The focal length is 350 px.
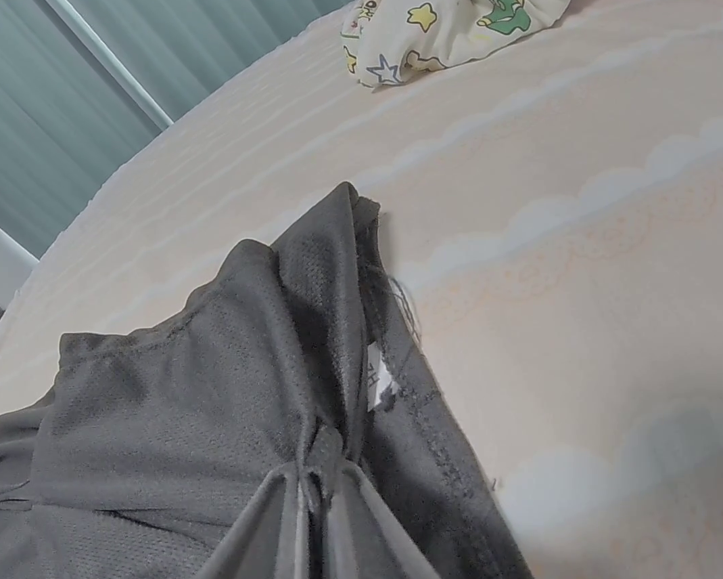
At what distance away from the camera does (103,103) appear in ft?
4.083

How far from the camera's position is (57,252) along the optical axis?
686 millimetres

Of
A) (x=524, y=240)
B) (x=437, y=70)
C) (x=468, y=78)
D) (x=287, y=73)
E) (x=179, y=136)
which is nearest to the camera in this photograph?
(x=524, y=240)

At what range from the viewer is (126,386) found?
139 millimetres

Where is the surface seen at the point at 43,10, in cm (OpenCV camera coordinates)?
(-135.3, -126.1, 87.6)

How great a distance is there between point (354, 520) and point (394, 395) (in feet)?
0.133

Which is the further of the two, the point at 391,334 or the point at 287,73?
the point at 287,73

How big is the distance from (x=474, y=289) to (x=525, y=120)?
0.310ft

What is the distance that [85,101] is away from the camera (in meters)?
1.215

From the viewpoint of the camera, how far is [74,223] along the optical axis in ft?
2.930

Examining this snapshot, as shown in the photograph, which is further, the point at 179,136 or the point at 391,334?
the point at 179,136

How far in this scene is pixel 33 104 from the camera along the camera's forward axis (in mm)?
1137

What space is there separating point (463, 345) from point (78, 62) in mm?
1934

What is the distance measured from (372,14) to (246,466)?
29.9 cm

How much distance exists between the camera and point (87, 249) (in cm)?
46.3

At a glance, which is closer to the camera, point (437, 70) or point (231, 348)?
point (231, 348)

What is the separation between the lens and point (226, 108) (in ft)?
1.926

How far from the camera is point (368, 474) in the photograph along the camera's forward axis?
89 millimetres

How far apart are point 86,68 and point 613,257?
1.935m

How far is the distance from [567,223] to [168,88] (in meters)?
1.732

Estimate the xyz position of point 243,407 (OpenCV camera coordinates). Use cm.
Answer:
(-3.7, 3.9, 10.6)

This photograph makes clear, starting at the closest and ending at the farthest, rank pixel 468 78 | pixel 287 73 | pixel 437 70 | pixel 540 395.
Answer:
1. pixel 540 395
2. pixel 468 78
3. pixel 437 70
4. pixel 287 73

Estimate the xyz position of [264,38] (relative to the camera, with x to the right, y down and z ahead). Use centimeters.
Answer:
(-37.0, -104.4, 122.2)
